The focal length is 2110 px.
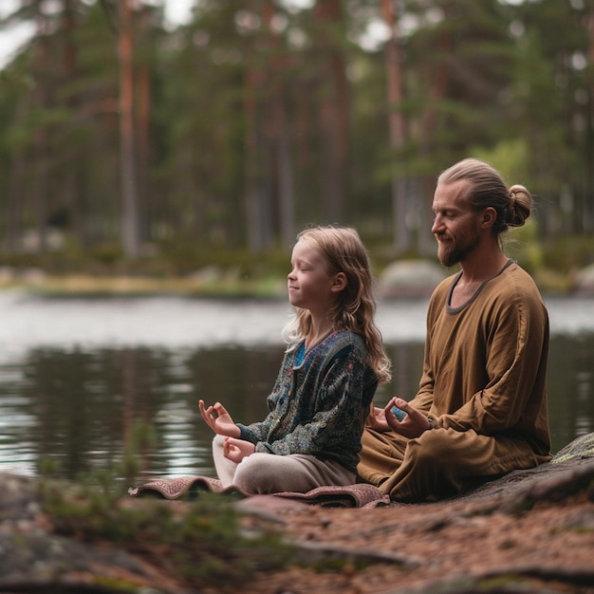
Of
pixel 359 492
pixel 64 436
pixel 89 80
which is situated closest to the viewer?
pixel 359 492

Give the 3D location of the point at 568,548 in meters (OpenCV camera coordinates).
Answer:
(0.80, 0.74, 6.18)

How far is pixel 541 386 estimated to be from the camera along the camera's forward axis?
964cm

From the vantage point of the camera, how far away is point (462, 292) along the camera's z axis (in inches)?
400

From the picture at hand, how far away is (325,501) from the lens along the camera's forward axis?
9.19 meters

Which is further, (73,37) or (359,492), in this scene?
(73,37)

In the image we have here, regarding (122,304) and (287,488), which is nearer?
(287,488)

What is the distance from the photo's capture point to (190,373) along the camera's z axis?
23.6 metres

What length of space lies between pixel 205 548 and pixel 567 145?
7061 centimetres

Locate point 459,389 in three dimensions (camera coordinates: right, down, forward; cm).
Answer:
(77, 44, 1001)

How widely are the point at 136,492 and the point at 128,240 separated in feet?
200

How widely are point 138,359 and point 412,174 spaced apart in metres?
35.7

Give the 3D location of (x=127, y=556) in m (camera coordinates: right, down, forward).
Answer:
(-0.50, 0.76, 6.21)

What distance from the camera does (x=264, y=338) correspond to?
32.9 m

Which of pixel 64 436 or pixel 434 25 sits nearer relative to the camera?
pixel 64 436

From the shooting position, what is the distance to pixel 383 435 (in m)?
10.9

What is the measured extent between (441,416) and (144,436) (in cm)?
252

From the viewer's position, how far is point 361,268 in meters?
9.69

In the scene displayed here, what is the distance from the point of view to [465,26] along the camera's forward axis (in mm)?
71989

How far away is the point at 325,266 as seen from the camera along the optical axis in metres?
9.60

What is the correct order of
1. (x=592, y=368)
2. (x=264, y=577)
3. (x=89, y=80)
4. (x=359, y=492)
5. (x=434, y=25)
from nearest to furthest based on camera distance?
1. (x=264, y=577)
2. (x=359, y=492)
3. (x=592, y=368)
4. (x=434, y=25)
5. (x=89, y=80)

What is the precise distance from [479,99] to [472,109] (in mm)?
7040

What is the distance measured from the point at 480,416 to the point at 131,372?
1503 cm
